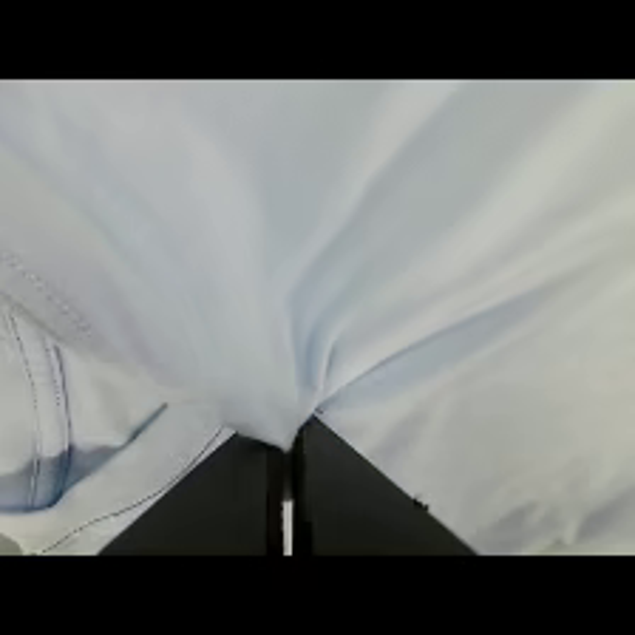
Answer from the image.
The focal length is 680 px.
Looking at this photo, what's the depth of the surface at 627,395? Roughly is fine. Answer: Its depth is about 0.31 m.
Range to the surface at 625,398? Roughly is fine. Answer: The camera is 0.31 m from the surface at 625,398.
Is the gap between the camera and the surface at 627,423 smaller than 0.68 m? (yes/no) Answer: yes
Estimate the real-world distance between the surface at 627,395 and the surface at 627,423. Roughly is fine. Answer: It comes to 0.02 m.
